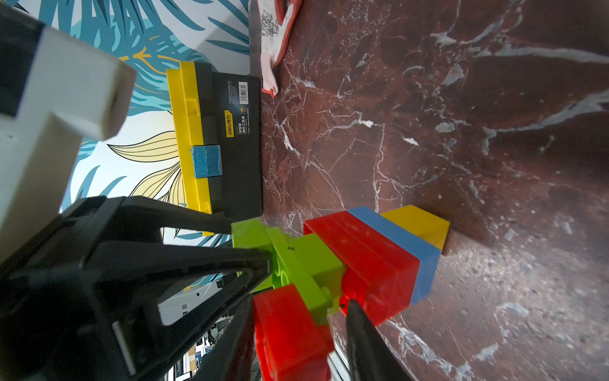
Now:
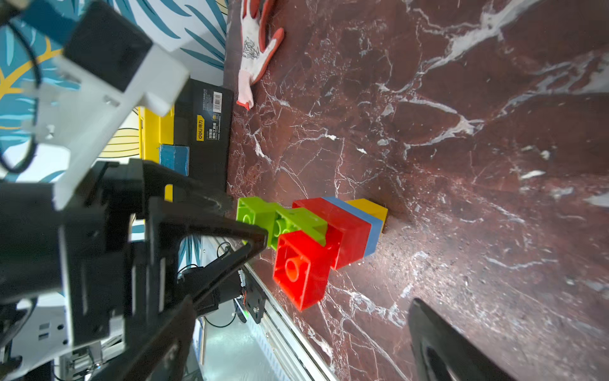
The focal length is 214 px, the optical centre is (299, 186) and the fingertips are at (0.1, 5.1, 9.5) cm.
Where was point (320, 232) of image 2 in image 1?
[321, 287]
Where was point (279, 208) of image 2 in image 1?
[278, 238]
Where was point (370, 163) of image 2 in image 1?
[425, 160]
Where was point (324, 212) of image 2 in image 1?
[345, 241]
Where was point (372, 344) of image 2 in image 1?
out of view
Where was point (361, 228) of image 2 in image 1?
[401, 272]
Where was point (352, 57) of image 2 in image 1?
[392, 2]
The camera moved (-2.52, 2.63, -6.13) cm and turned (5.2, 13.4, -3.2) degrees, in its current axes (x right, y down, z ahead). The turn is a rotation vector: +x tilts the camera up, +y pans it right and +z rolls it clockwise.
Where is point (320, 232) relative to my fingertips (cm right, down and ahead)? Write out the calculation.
Match in image 1: (321, 287)
Lens distortion: small
Corrected for the turn = (321, 287) rotated by (-5.2, -13.4, 3.2) degrees = (264, 312)
Shift in y = 312 - 232 = 80 px
Pixels from centre = 312 - 186 = 126 px
Depth = (focal length * move down - pixels from centre * move ahead) / shift = (214 * 2.63 - 126 * (-6.13)) / 80 = (562.82 - (-772.38)) / 80 = 1335.2 / 80 = 16.7 cm
Right of the camera: about 1.6 cm
Down from the camera: about 3.4 cm
From the fingertips = (right, down, depth) - fingertips = (1.6, 3.4, 16.7) - (0.1, 5.1, 9.5) = (1.5, -1.7, 7.2) cm
Would closing now pinch that exact spot? no
